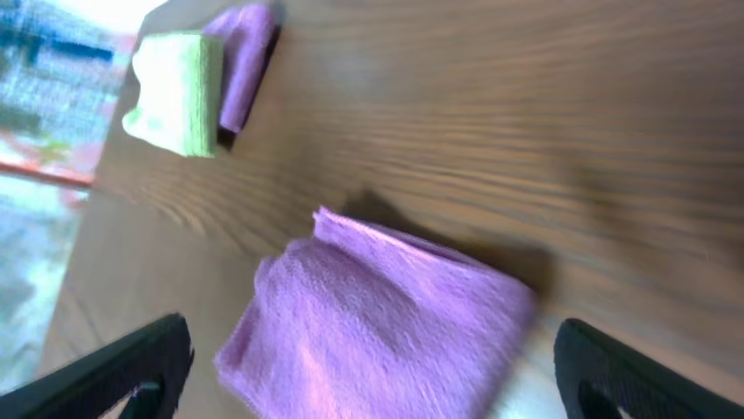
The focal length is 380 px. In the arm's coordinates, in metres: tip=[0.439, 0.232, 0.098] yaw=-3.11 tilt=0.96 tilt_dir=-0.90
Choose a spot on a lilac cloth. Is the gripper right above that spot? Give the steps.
Lilac cloth: pixel (378, 335)
Going straight down, the gripper lands at: (493, 337)
Offset right in the image ~ -0.051 m
Offset up in the image ~ 0.000 m
Image right, in the arm's axes = (cos(yaw), sin(yaw)) = (cos(-3.11), sin(-3.11)) = (-1.000, -0.032)
Image up, in the arm's axes = (-sin(yaw), cos(yaw)) = (0.032, -1.000)
Move = offset right * image right + offset up * image up = -0.051 * (-1.000, -0.032) + 0.000 * (0.032, -1.000) = (0.051, 0.002) m
Goal = tip + move = (0.439, 0.232) + (0.051, 0.002) = (0.490, 0.234) m
Distance to move = sqrt(0.051**2 + 0.002**2) = 0.051 m
Lined up (within 0.02 m)? 0.051 >= 0.02, so no
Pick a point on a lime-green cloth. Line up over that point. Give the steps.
Lime-green cloth: pixel (177, 59)
Going straight down, the gripper lands at: (493, 337)
Offset right in the image ~ -0.267 m
Offset up in the image ~ 0.240 m
Image right, in the arm's axes = (cos(yaw), sin(yaw)) = (cos(-3.11), sin(-3.11)) = (-1.000, -0.032)
Image up, in the arm's axes = (-sin(yaw), cos(yaw)) = (0.032, -1.000)
Move = offset right * image right + offset up * image up = -0.267 * (-1.000, -0.032) + 0.240 * (0.032, -1.000) = (0.275, -0.231) m
Goal = tip + move = (0.439, 0.232) + (0.275, -0.231) = (0.714, 0.001) m
Distance to move = sqrt(0.275**2 + (-0.231)**2) = 0.359 m
Already lined up (within 0.02 m)? 0.359 >= 0.02, so no
